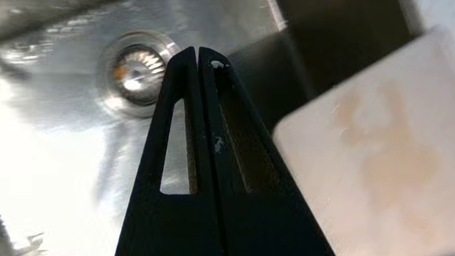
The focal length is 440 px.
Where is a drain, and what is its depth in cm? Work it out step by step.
Position in the image: (136, 57)
Edges: (116, 110), (149, 32)
Size in the image = √((149 - 116)² + (110 - 32)²) = 85 px
Real size ≈ 11.7 cm
Distance from the camera = focal length · real size / size in the image = 440 · 11.7 / 85 = 60.6 cm
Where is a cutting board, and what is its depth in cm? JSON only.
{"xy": [382, 145], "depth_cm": 46.0}
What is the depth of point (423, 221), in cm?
47.7
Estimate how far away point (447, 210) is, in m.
0.493
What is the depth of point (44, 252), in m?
0.569
